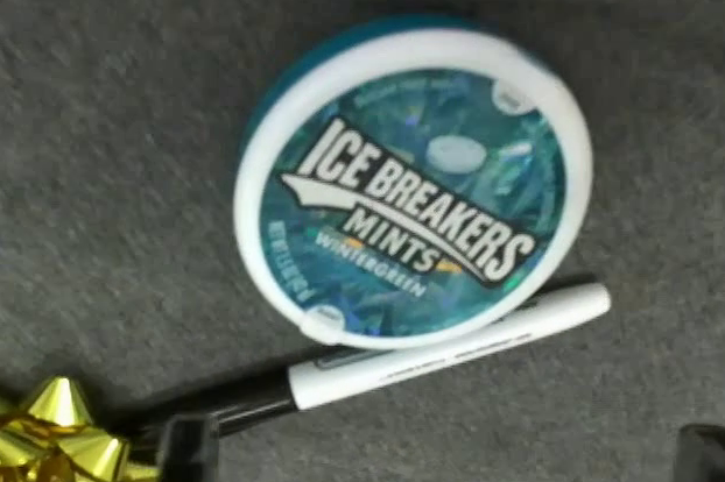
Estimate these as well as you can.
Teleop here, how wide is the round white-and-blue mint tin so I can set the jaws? Around 3.0 inches across.
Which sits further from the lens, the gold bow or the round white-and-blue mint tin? The gold bow, I'd say.
